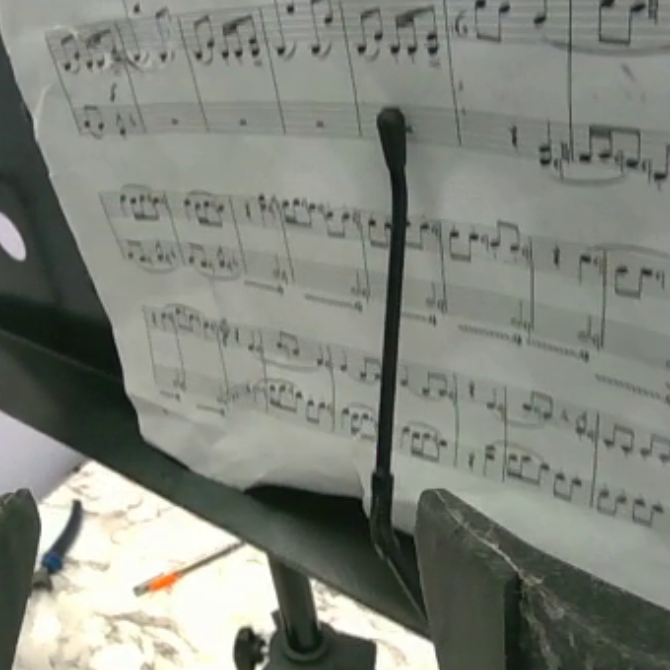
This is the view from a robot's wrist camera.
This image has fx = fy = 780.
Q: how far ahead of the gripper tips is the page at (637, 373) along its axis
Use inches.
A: 0.8 inches or so.
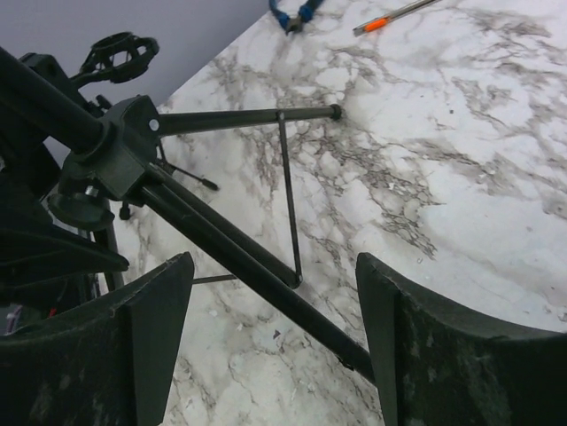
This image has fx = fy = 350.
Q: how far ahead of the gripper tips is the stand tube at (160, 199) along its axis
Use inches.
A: 1.3 inches or so.
